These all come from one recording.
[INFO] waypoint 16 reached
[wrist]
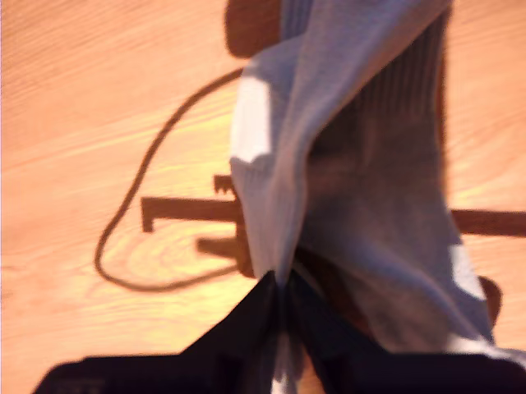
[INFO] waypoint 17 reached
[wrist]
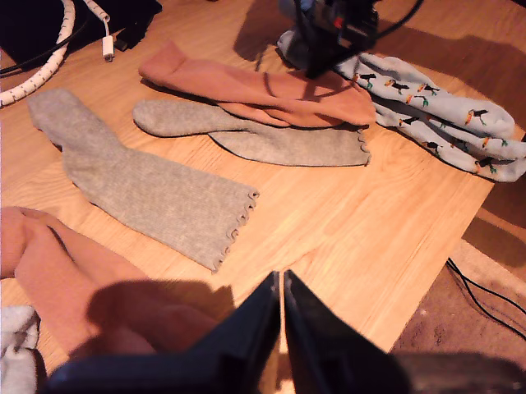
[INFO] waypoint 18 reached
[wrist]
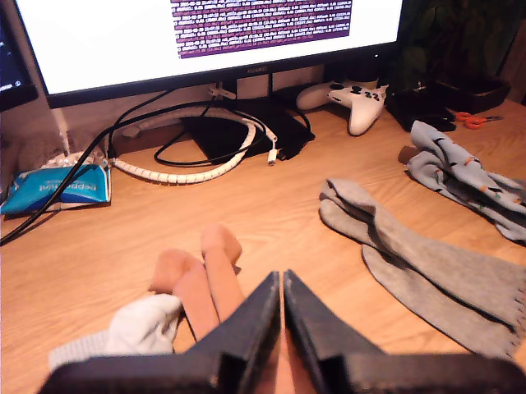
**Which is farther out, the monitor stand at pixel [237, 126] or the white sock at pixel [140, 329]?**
The monitor stand.

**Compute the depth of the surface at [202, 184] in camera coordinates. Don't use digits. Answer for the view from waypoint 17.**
Three hundred forty-three millimetres.

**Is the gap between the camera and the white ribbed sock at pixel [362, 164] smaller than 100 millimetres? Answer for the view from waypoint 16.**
No.

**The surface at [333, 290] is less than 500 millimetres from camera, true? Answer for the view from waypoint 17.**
Yes.

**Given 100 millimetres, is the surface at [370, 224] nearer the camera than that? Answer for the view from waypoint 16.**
No.

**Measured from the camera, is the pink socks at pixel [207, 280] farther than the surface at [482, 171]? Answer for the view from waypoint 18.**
No.

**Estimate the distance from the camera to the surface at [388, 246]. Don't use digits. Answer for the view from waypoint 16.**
One hundred sixty-eight millimetres.

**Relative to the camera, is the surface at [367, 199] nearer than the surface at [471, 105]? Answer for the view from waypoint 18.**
Yes.

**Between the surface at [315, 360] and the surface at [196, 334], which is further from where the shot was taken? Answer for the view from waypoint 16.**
The surface at [196, 334].

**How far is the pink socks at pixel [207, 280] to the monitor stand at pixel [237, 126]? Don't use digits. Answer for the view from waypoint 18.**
Three hundred forty millimetres.

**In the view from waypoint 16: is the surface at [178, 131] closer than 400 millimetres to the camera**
Yes.

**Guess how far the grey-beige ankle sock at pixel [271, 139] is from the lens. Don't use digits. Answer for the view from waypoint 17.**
Three hundred seventy-nine millimetres.

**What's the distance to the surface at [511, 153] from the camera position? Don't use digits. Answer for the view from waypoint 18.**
Five hundred eighty-five millimetres.

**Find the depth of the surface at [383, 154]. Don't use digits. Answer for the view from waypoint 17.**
Four hundred two millimetres.

